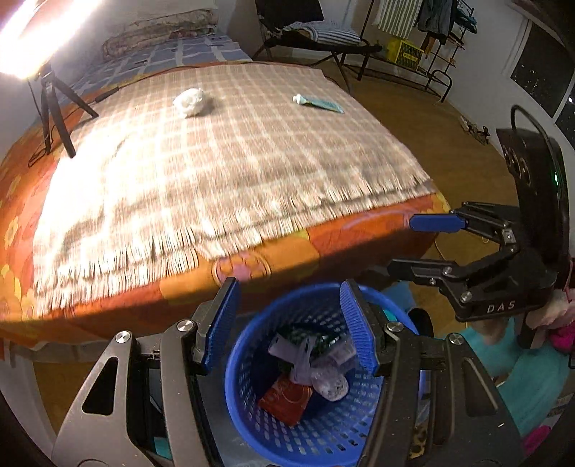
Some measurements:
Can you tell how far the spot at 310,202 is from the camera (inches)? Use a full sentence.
Looking through the camera, the spot at 310,202 is about 10.2 inches away.
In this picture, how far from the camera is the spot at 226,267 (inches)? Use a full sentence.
The spot at 226,267 is at a depth of 7.9 inches.
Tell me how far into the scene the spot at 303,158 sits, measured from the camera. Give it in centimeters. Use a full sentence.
The spot at 303,158 appears at a camera distance of 29.3 centimeters.
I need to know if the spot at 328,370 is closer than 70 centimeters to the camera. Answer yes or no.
yes
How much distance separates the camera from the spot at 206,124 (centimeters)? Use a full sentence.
The range from the camera to the spot at 206,124 is 30.3 centimeters.
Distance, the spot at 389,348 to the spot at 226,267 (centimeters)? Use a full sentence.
The spot at 226,267 lies at a distance from the spot at 389,348 of about 16.6 centimeters.
